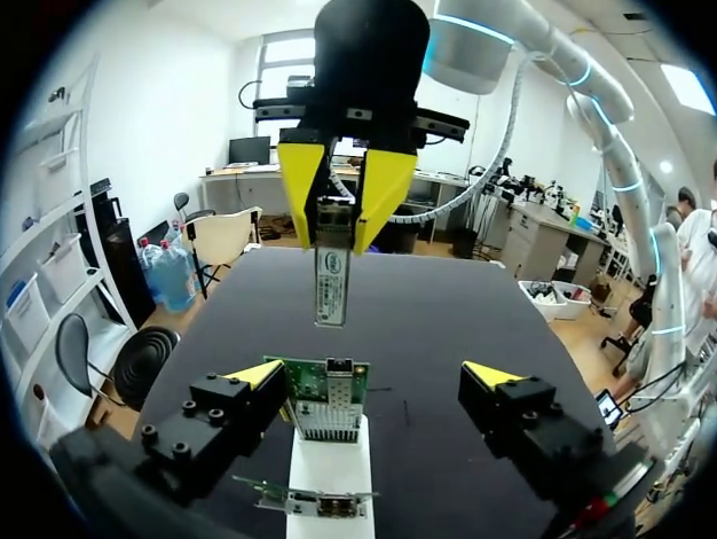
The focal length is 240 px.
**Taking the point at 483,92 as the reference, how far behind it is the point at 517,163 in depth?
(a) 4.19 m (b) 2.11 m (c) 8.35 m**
b

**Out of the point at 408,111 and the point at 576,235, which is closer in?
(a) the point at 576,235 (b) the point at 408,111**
b

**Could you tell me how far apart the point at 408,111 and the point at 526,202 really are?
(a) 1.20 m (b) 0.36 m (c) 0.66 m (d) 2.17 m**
d

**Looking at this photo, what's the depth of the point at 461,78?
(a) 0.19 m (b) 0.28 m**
a

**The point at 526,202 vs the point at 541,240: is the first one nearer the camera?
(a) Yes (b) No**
b

